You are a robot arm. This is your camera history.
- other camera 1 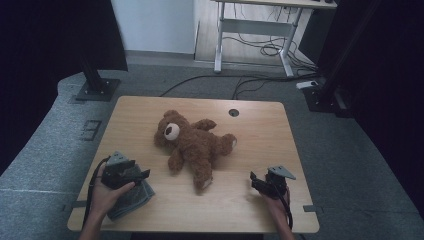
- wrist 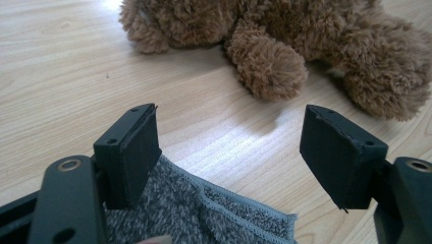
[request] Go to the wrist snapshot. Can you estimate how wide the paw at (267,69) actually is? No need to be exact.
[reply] 53 mm
